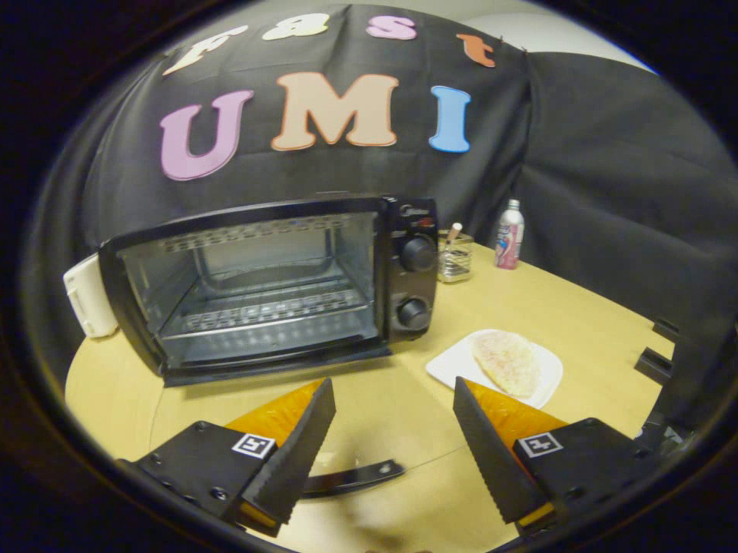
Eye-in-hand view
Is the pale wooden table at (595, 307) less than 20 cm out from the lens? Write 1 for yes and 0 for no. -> 0
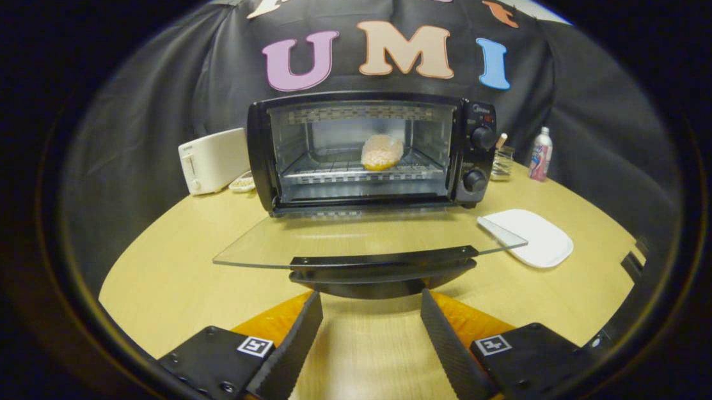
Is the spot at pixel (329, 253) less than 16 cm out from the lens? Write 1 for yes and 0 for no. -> 0
